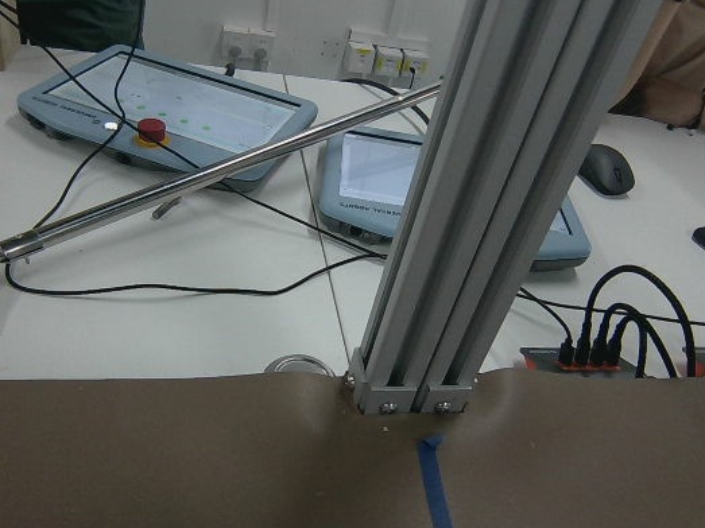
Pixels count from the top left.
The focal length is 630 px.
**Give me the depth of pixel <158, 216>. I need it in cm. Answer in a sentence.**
The z-distance from the camera to pixel <158, 216> is 63.6 centimeters.

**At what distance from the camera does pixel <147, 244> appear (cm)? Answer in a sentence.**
Relative to the camera, pixel <147, 244> sits at a depth of 59.9 centimeters.

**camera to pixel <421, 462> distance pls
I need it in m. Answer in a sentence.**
The z-distance from the camera to pixel <421, 462> is 0.336 meters.

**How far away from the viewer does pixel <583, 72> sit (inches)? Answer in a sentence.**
The camera is separated from pixel <583, 72> by 9.6 inches.

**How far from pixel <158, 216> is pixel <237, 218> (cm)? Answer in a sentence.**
The straight-line distance between pixel <237, 218> and pixel <158, 216> is 8.0 centimeters.

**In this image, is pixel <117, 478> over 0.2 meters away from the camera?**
yes

